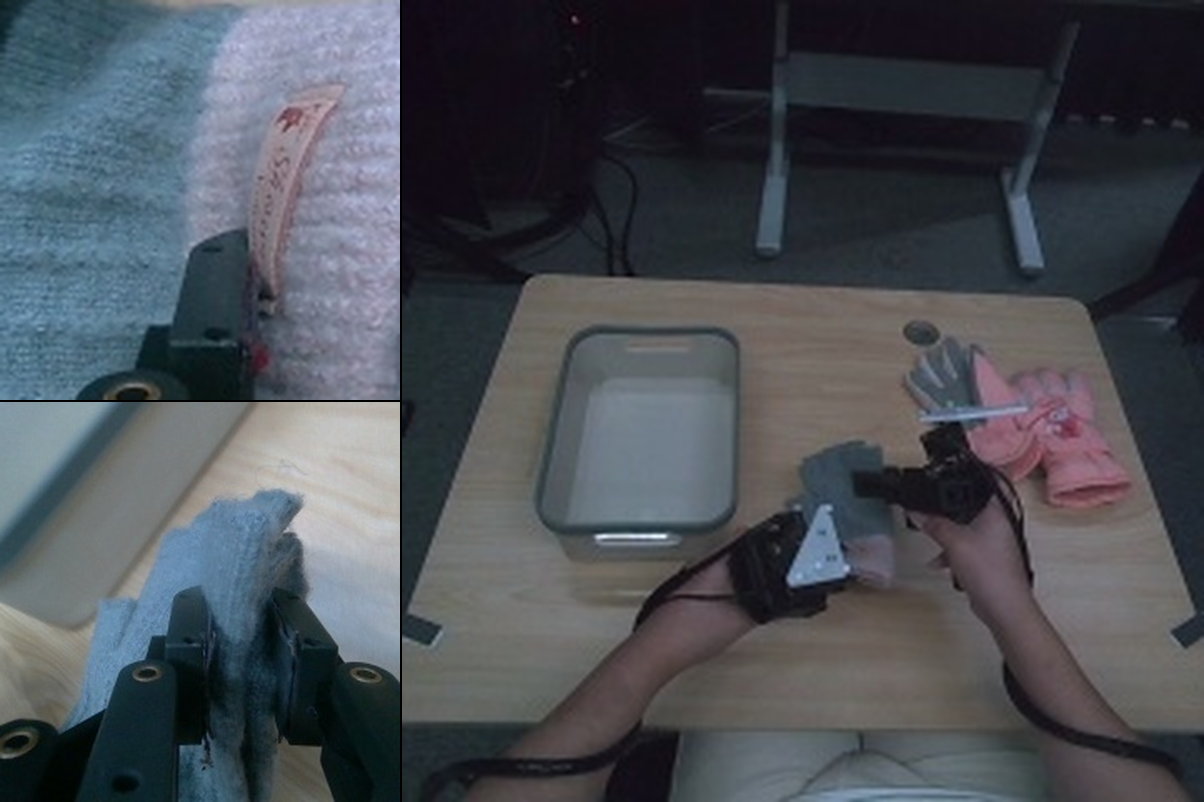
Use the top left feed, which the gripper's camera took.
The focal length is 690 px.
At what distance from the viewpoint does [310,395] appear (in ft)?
0.271

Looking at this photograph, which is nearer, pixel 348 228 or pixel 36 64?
pixel 348 228

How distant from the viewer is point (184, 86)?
148mm

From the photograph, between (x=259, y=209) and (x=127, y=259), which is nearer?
(x=259, y=209)

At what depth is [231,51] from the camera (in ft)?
0.505

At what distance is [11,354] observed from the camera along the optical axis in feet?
0.398

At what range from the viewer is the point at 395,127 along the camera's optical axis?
0.094 m

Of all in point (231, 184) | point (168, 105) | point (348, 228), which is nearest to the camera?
point (348, 228)

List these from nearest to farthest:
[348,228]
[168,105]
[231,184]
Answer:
[348,228], [231,184], [168,105]

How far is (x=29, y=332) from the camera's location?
12.4cm

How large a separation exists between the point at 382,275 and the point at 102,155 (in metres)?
0.069

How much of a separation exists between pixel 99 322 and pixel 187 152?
38 millimetres

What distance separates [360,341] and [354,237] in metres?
0.014

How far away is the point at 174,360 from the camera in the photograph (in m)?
0.075

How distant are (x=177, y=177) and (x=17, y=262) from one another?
0.035 m

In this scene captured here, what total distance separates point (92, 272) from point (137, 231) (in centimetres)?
1.2

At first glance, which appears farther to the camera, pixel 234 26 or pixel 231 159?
pixel 234 26

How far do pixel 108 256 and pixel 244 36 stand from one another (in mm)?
60

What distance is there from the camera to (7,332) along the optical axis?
0.123m

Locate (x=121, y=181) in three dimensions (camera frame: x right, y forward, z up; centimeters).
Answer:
(-1.5, 13.7, 0.3)

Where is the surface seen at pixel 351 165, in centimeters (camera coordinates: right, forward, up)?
(2.1, 9.2, 0.5)

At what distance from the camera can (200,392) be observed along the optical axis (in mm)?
75

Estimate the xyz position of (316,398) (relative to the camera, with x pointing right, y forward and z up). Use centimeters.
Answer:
(1.4, 8.2, -2.5)
